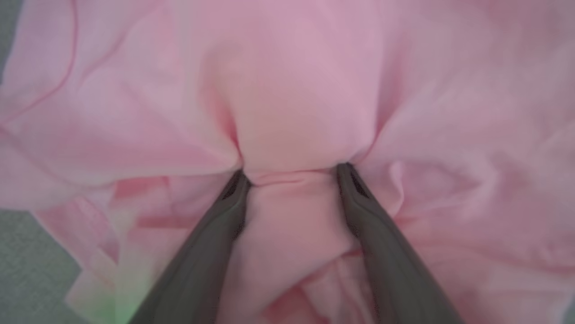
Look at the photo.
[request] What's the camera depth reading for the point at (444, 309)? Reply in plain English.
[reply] Measured from the camera, the point at (444, 309) is 0.049 m away.
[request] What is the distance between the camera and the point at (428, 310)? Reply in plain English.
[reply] From the lens, the point at (428, 310) is about 0.049 m away.
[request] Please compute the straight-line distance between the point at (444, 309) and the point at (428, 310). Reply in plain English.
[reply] The Euclidean distance from the point at (444, 309) to the point at (428, 310) measures 0.004 m.
